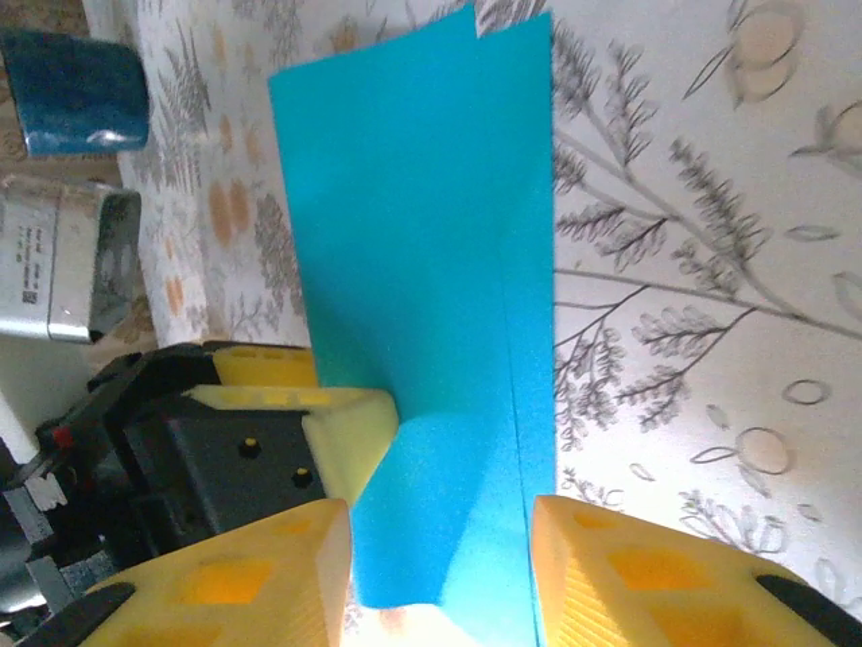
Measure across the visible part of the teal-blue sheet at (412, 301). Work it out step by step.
Physical size ≈ 19.4 cm
Opposite edges: (410, 36), (415, 602)
Size in the image = √((415 - 410)² + (602 - 36)²) = 566 px
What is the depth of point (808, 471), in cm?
8.9
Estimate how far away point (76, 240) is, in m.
0.14
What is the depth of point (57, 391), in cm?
16.6
